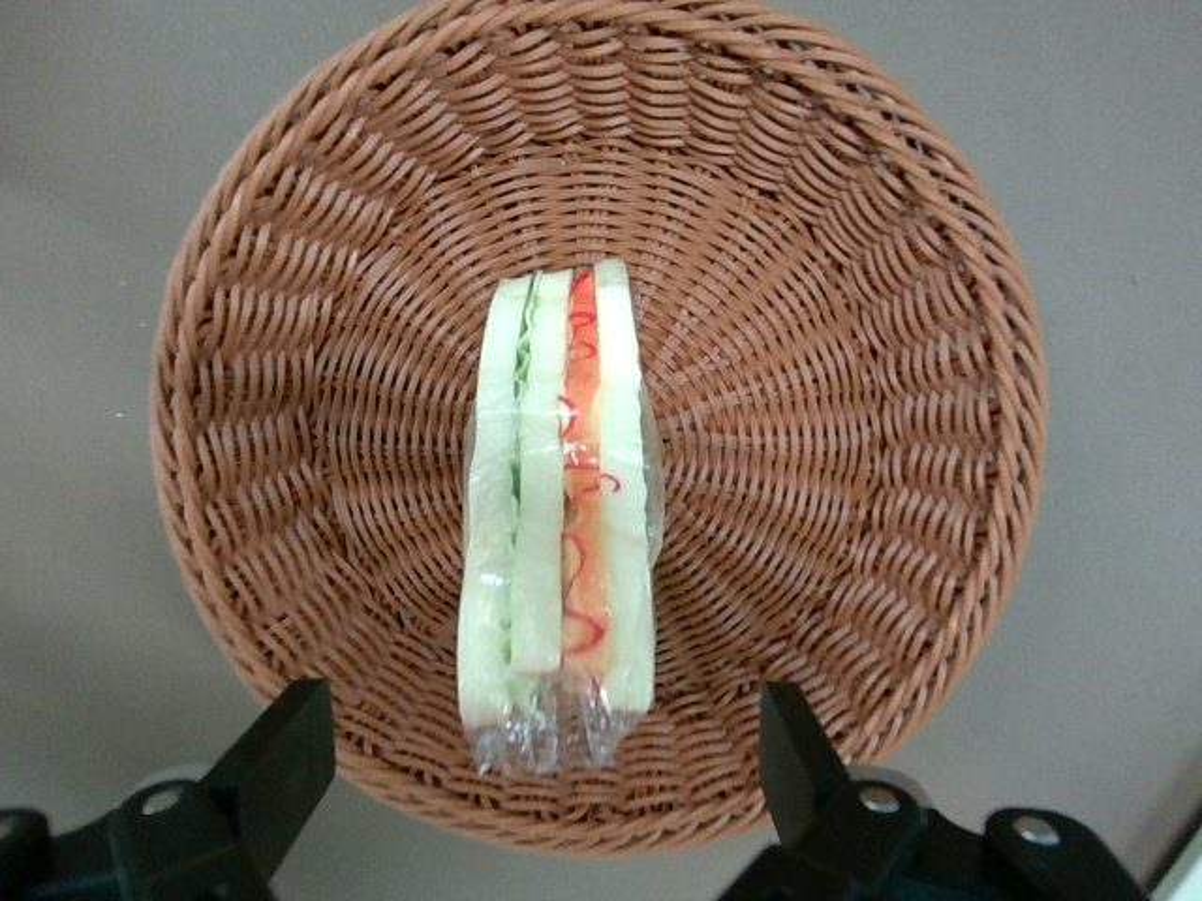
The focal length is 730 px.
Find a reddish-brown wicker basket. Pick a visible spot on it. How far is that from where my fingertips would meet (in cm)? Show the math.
Where the fingertips would meet: at (552, 693), depth: about 16.3 cm
Reddish-brown wicker basket: at (847, 320), depth: about 26.8 cm
Forward = object depth - fingertip depth = 26.8 - 16.3 = 10.5 cm
Right of the fingertips: about 10.1 cm
Down from the fingertips: about -10.4 cm
Total distance = sqrt(forward^2 + right^2 + down^2) = sqrt(10.5^2 + 10.1^2 + (-10.4)^2) = 17.9 cm
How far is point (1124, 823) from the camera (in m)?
0.319
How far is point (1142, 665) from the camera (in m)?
0.305
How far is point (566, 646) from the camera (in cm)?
17.6
